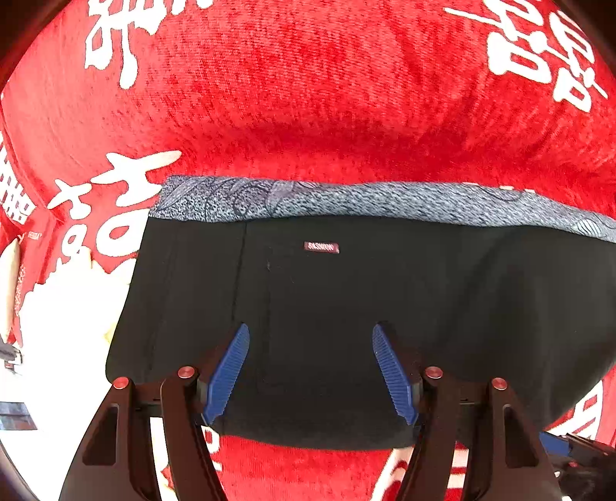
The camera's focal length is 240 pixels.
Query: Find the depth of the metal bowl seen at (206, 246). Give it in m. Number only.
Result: Not in frame.
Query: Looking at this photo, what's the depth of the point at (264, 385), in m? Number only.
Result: 0.128
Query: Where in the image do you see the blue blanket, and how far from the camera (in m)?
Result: Not in view.
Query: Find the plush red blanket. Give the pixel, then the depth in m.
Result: (308, 96), 0.151 m
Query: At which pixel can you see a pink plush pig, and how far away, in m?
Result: Not found.
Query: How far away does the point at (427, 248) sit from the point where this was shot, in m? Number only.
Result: 0.148
